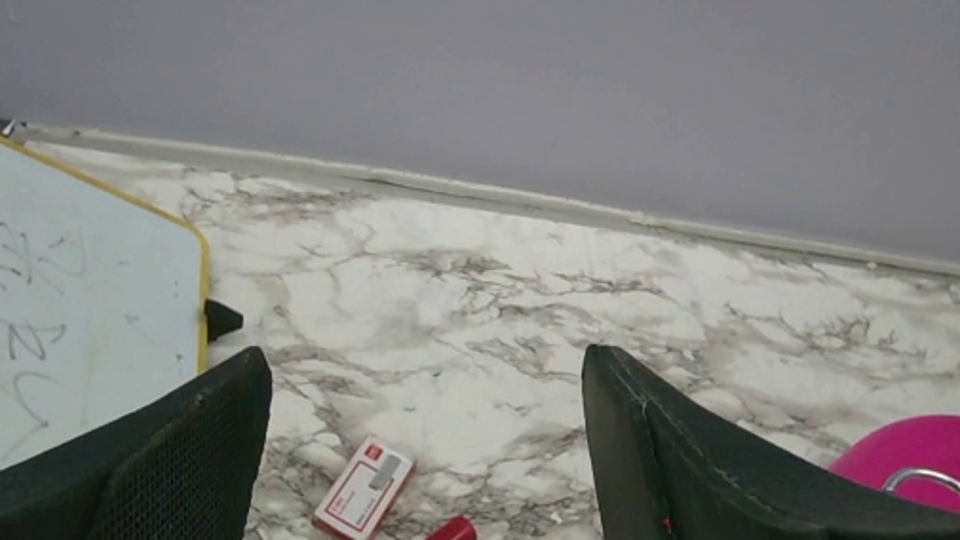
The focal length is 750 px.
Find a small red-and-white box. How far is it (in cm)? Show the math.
Pixel: (356, 502)
Edge pixels: (336, 535), (391, 452)
Apparent span = sqrt((391 - 336)**2 + (535 - 452)**2) = 100 px
True span ~ 6.5 cm
Depth = focal length * true span / apparent span = 750 * 6.5 / 100 = 48.8 cm
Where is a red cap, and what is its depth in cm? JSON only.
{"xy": [453, 537], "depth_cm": 45.8}
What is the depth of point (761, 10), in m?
0.607
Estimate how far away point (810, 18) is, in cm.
61.1
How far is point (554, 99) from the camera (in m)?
0.671
